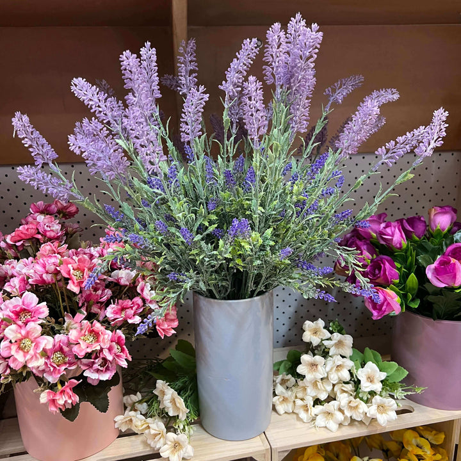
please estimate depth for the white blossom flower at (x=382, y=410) 97.1 centimetres.
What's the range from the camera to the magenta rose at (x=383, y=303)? 94.6 centimetres.
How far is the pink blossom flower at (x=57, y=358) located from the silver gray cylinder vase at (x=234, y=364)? 23.9 centimetres.
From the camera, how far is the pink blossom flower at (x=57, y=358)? 83.3 centimetres.
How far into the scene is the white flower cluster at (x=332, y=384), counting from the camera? 101.7 centimetres.
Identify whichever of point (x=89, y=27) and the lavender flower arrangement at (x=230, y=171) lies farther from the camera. Point (x=89, y=27).
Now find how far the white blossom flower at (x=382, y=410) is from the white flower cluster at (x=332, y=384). 8.7 centimetres.
